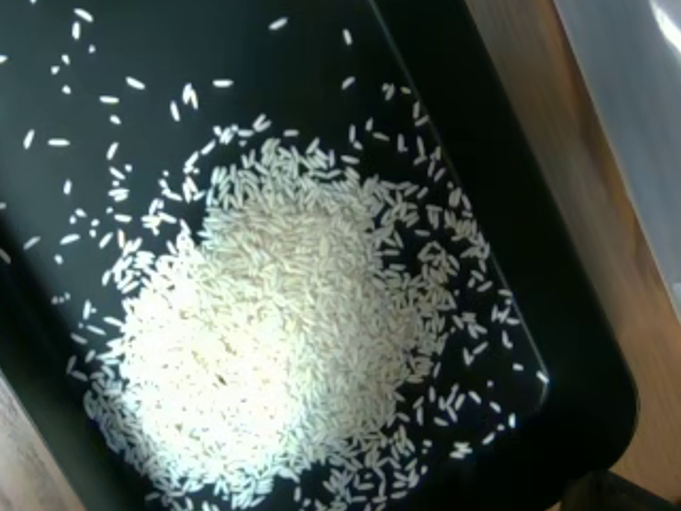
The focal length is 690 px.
Input: Tell me the distance from the camera to the spot at <92, 326>. Measure in inches. A rough figure will do. Number only.
Output: 9
Input: please estimate depth for the spot at <186, 231>
Measure in inches. A rough figure will do. Number only.
Output: 10
Input: I'd like to know the distance between the spot at <399, 213> and the spot at <98, 309>. Measure in inches. A rough figure will do. Number only.
Output: 5
Input: Tell me: the spot at <98, 309> or the spot at <467, 271>, which is nearer the camera?
Output: spot at <98, 309>
Input: How far off is the spot at <186, 231> from the spot at <399, 228>? Measure in inches. A rough figure will do. Number only.
Output: 3
Input: What's the spatial distance between the spot at <92, 326> and the spot at <158, 147>? Measure in inches. A rough figure will do. Number only.
Output: 3
Input: the depth at the spot at <158, 147>? Measure in inches. A rough figure will do. Number only.
Output: 9
Input: camera to the spot at <399, 228> distance pls
Measure in inches. A rough figure will do. Number only.
Output: 11
